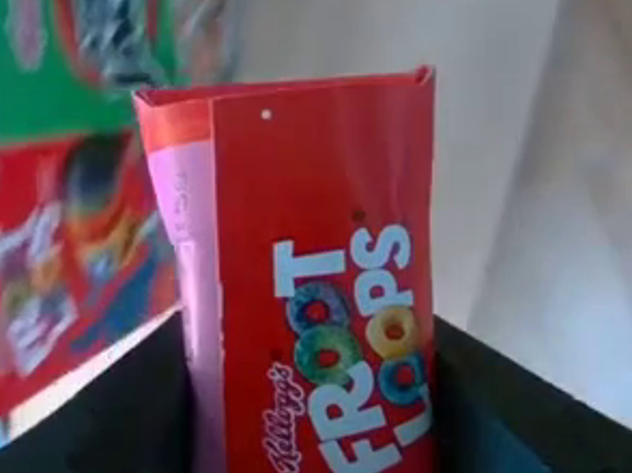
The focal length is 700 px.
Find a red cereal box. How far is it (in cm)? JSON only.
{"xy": [293, 162], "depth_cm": 7.7}
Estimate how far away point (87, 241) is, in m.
0.20
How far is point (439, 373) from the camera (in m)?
0.09
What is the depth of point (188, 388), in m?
0.08
